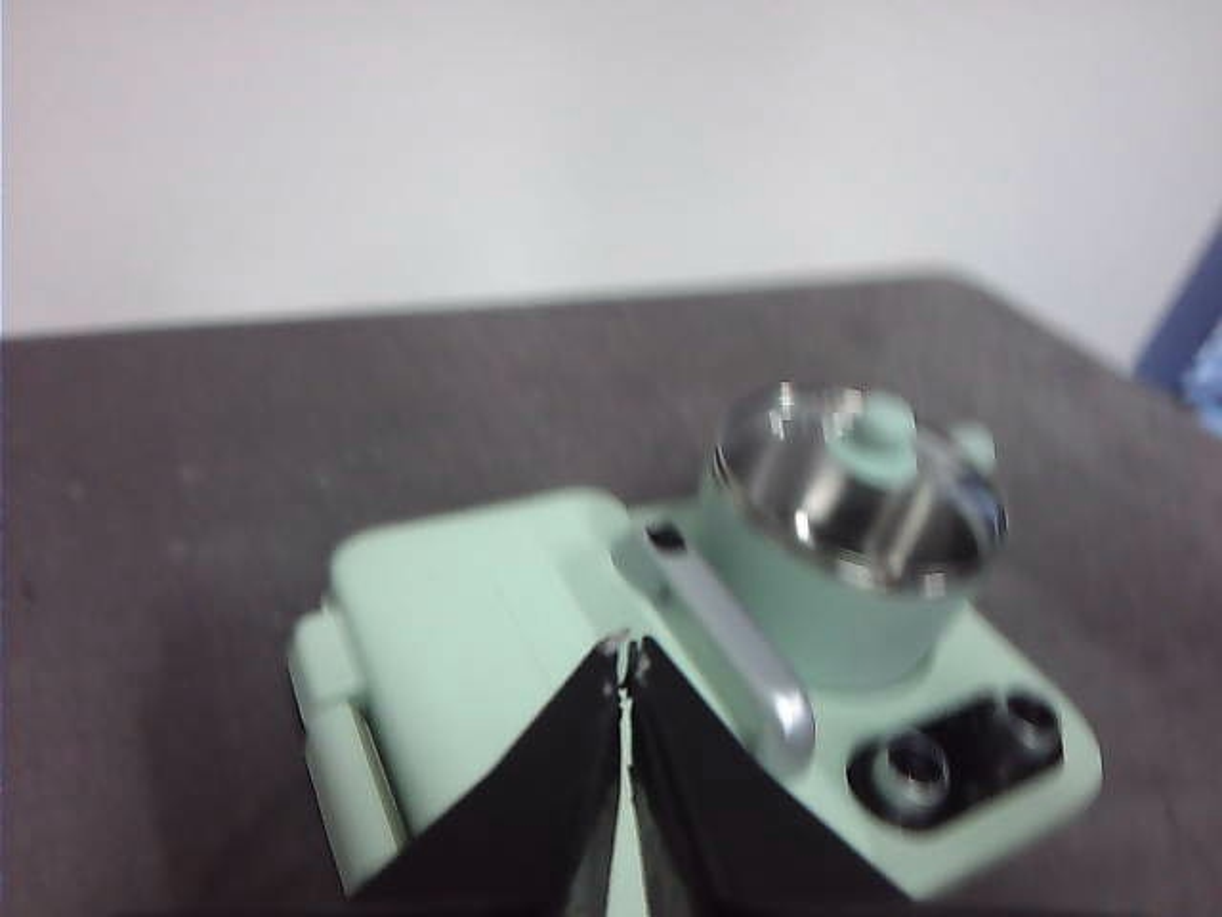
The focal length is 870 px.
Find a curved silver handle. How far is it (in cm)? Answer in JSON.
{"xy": [766, 698], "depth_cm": 35.8}
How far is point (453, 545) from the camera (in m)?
0.442
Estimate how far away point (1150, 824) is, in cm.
49.5
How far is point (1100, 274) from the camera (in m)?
1.419
